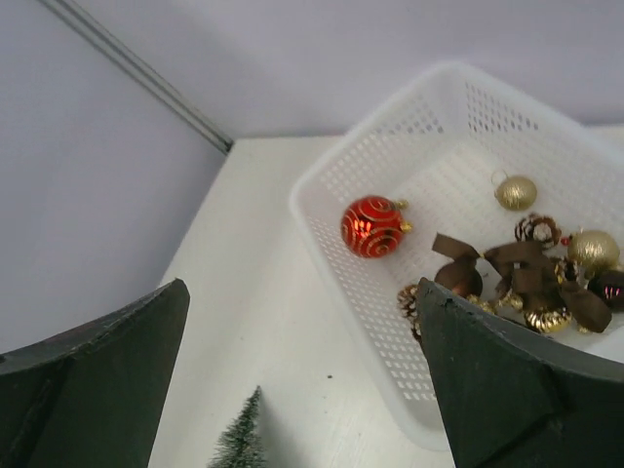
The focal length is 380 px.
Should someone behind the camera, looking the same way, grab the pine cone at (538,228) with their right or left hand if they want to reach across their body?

left

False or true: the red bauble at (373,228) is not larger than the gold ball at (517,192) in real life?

false

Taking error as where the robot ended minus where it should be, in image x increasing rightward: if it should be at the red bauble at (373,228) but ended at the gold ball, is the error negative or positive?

positive

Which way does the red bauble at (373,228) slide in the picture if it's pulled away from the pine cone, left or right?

left

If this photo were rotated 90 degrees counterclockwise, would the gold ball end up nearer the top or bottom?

top

